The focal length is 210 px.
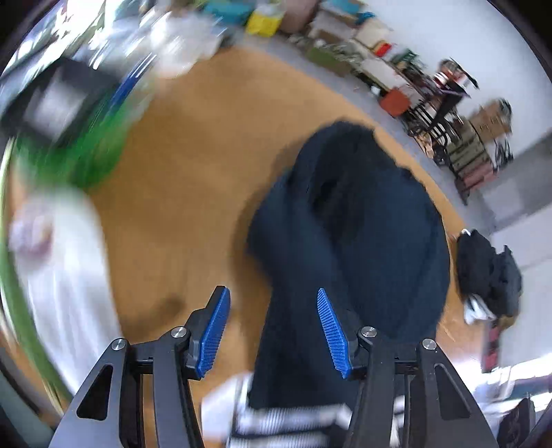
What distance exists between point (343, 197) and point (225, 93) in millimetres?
237

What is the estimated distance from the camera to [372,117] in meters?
1.288

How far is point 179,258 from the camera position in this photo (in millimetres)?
174

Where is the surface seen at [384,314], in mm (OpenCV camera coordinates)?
(139, 95, 226)

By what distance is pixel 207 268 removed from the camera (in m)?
0.180

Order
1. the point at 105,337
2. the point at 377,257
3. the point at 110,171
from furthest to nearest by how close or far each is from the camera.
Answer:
1. the point at 377,257
2. the point at 110,171
3. the point at 105,337

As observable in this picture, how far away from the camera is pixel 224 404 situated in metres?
0.142

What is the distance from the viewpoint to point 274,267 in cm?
19.6

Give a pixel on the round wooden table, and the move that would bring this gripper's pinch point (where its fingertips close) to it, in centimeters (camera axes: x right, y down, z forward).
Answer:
[179, 193], offset (-9.1, -7.8, 6.3)

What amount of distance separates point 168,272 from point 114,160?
0.145 metres

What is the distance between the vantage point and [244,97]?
11.00 inches

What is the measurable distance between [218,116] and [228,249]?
0.611ft

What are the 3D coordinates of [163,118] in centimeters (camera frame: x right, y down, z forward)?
(-14.0, -15.3, 21.8)

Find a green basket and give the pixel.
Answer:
(79, 152)

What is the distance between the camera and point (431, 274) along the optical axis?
27.2cm

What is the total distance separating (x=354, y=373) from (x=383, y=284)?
207 mm

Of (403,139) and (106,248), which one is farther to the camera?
(403,139)

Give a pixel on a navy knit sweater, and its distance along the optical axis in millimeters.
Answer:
[362,234], 251 millimeters

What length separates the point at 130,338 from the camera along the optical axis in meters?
0.135
